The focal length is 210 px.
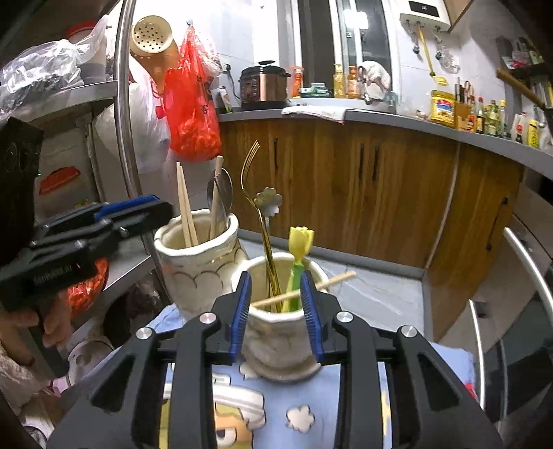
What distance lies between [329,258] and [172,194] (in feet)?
2.867

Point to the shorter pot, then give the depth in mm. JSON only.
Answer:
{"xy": [282, 340], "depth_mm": 149}

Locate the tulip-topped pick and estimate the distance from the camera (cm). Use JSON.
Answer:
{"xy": [299, 255], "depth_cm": 18.5}

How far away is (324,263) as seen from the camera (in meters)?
1.142

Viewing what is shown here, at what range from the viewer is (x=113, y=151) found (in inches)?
18.84

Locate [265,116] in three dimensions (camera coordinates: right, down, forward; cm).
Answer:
(-4.0, -50.9, 89.2)

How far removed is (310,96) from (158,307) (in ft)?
4.945

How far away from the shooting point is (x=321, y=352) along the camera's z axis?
2.59 inches

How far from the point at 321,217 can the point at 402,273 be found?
1.775 feet

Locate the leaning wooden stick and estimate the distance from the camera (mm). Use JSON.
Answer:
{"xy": [279, 298], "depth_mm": 169}

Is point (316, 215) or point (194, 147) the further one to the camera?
point (316, 215)

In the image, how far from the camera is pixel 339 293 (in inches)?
37.36

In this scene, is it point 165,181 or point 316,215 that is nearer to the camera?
point 165,181

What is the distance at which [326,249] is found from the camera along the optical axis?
3.660 feet

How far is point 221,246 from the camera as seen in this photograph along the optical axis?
0.543 feet

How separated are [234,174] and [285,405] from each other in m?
1.122

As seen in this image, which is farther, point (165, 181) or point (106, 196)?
point (165, 181)

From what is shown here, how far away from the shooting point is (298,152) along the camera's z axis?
0.931 metres

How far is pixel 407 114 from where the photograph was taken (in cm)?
91.5

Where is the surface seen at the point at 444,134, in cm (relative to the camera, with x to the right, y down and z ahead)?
(66.9, -36.2, 57.0)
